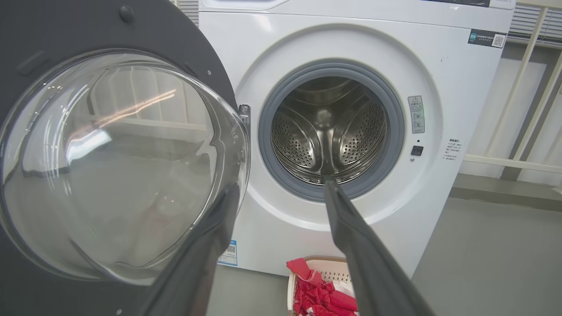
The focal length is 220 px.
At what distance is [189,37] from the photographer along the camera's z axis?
30.5 centimetres

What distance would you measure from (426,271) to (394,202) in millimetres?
437

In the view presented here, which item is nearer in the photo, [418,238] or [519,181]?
[418,238]

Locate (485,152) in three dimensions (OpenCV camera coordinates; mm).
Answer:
(1313, -120, 1343)

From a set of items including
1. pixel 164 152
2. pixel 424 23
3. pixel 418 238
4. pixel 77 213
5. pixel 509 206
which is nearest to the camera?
pixel 77 213

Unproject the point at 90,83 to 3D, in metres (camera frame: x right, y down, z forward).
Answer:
(-0.190, -0.086, 0.200)

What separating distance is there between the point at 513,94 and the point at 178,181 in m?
1.73

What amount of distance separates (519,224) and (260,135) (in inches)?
57.21

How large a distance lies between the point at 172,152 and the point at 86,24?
163 mm

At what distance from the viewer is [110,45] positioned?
217mm

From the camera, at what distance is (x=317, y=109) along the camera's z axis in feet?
2.69

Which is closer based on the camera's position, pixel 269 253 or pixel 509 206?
pixel 269 253

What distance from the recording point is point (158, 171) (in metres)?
0.28

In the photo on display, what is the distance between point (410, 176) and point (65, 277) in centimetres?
61.9

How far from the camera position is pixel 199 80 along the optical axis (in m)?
0.33

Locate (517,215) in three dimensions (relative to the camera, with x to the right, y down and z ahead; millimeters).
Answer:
(1318, 255, 1142)

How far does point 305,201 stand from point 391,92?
1.081 ft

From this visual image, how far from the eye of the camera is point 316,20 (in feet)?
1.33

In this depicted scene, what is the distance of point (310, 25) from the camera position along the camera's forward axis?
0.41m

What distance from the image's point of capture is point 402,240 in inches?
21.96

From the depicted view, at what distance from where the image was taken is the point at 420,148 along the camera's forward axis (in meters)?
0.48

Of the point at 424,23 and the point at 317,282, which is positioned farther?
the point at 317,282

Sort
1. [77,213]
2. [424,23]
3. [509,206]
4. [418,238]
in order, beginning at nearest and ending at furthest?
1. [77,213]
2. [424,23]
3. [418,238]
4. [509,206]
